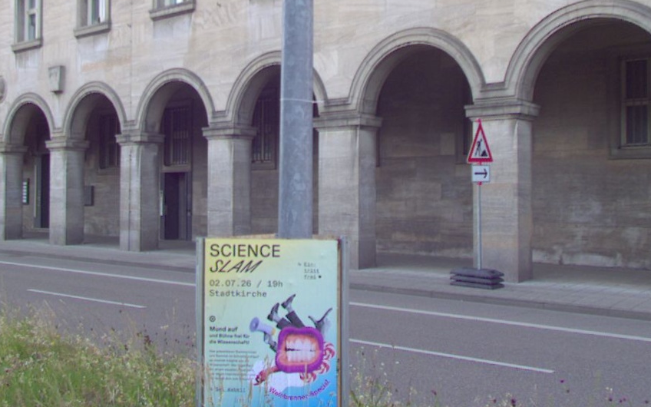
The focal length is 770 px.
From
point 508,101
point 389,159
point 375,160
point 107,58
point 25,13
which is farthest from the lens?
point 25,13

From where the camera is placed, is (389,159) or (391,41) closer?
(391,41)

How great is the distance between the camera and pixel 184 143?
25.5m

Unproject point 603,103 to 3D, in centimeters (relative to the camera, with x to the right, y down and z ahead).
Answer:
(599, -213, 1725)

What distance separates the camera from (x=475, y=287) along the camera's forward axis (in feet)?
46.2

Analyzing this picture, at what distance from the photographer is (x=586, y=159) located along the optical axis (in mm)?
17467

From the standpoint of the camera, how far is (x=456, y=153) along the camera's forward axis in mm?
19259

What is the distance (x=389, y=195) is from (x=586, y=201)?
5.02 m

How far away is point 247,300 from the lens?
12.6 metres

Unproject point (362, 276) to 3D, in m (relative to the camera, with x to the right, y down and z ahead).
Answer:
(0.74, 1.46, 16.05)

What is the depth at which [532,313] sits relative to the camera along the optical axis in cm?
1215

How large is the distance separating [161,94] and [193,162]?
4151 millimetres

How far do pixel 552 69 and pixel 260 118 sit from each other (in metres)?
8.92

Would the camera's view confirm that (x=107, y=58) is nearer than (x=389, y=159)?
No

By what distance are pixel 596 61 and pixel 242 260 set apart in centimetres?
938

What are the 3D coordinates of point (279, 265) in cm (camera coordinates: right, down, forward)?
(-113, 142, 1826)

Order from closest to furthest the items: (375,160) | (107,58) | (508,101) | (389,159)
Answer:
(508,101), (375,160), (389,159), (107,58)

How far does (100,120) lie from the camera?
28.0 m

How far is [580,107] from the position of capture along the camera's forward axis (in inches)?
690

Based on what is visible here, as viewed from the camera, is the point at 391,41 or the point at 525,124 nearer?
the point at 525,124

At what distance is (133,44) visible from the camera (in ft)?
70.4

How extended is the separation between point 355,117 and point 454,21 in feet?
9.47

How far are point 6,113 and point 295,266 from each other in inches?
538
